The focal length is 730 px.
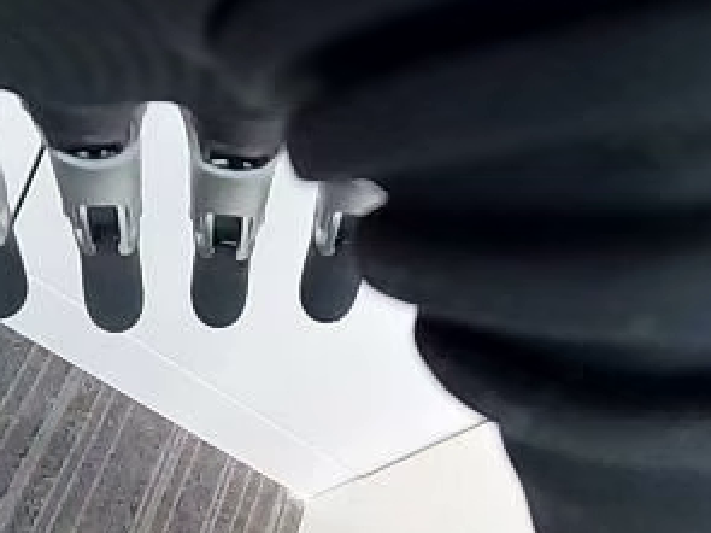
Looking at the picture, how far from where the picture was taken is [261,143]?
0.142 meters

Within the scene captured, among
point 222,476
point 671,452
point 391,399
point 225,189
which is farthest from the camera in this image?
point 222,476

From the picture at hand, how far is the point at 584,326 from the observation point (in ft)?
0.207

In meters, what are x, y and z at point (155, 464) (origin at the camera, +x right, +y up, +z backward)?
(-0.193, -0.188, -0.669)

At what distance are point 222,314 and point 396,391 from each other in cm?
37.7

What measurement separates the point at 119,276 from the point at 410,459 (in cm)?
50.0

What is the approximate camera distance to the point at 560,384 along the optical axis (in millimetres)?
67

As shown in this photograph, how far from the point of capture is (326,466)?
68.8 cm

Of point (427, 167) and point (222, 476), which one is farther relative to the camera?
point (222, 476)

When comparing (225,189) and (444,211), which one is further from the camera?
(225,189)

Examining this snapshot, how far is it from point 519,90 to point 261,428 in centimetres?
63.2

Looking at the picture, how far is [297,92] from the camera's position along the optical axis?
0.230ft

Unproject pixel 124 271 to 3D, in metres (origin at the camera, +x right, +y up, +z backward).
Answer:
(-0.055, -0.001, -0.170)

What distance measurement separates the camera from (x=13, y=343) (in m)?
0.644

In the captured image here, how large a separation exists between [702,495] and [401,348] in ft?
1.488

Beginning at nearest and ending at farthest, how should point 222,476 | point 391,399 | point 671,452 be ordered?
point 671,452
point 391,399
point 222,476

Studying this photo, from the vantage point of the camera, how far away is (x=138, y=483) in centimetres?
65.1

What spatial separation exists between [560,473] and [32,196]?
0.499 m

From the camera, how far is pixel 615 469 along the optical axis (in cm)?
6.5

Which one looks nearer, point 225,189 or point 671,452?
point 671,452

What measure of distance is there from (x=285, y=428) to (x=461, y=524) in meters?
0.193

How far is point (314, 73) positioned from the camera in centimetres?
6.7

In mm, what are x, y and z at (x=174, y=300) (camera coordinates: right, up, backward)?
(-137, -25, -546)
